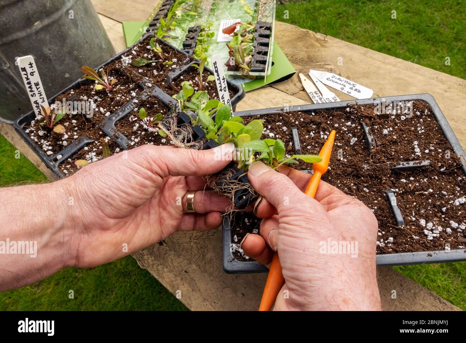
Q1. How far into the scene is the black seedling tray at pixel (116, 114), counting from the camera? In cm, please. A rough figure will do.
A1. about 62 centimeters

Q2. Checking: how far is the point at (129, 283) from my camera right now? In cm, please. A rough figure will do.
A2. about 73 centimeters

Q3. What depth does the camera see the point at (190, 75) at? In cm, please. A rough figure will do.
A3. about 67 centimeters

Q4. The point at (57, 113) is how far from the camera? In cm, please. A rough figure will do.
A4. about 62 centimeters

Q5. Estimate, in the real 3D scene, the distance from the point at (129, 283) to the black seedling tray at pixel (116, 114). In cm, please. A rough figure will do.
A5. about 31 centimeters

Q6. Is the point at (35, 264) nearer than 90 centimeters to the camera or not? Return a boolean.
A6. true

